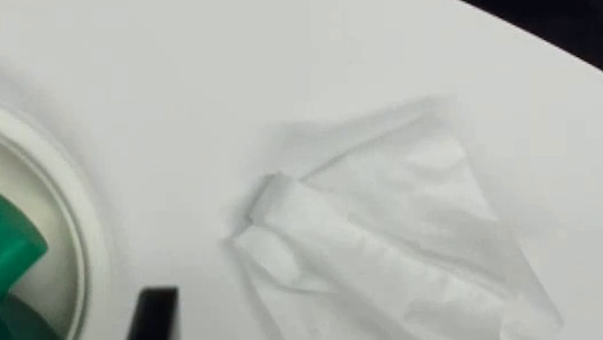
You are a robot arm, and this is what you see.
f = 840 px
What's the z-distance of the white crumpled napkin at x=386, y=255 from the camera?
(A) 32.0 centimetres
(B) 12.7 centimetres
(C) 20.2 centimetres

A

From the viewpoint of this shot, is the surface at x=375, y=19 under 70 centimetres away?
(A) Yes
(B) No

A

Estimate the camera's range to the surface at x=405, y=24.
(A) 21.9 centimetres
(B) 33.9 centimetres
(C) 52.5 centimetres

B

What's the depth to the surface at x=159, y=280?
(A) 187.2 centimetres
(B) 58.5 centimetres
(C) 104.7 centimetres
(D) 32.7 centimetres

D

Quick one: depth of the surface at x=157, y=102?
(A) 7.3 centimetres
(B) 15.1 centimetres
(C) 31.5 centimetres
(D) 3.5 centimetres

C

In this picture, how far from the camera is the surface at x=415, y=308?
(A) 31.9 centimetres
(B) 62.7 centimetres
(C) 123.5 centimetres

A

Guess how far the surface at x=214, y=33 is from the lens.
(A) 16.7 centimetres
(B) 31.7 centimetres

B

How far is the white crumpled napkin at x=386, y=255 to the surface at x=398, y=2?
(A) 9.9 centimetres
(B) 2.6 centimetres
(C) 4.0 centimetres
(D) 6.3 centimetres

A

